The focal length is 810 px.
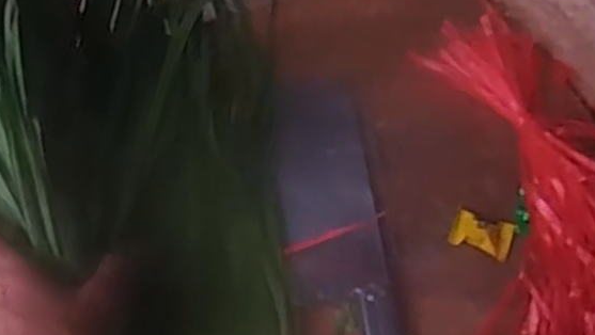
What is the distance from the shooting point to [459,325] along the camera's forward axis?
537 mm

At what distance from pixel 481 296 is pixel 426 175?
10.0 cm

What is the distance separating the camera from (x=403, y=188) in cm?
59.4

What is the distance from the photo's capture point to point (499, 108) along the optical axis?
1.999ft

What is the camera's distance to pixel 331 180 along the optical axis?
590mm

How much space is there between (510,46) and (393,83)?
3.64 inches

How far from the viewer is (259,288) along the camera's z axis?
1.758ft

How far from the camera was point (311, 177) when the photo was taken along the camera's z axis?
0.589m

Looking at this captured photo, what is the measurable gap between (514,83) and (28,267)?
375 mm

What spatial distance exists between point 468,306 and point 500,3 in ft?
0.799

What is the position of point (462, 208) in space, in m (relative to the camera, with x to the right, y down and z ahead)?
(0.118, 0.030, 0.582)

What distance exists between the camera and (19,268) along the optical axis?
17.69 inches

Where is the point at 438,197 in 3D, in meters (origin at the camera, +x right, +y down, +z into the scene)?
(0.103, 0.022, 0.589)

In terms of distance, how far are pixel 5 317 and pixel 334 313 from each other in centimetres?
21.5

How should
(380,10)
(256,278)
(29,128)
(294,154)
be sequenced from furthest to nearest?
(380,10), (294,154), (256,278), (29,128)

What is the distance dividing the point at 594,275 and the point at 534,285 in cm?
3.9

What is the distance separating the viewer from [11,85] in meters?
0.496

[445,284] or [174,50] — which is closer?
[445,284]

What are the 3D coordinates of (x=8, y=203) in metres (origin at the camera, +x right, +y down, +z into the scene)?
(-0.176, 0.022, 0.487)

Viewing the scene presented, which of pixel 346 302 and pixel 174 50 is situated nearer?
pixel 346 302

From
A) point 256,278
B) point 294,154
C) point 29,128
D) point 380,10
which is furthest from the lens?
point 380,10

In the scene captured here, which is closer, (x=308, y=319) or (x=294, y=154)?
(x=308, y=319)

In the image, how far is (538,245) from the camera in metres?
0.548
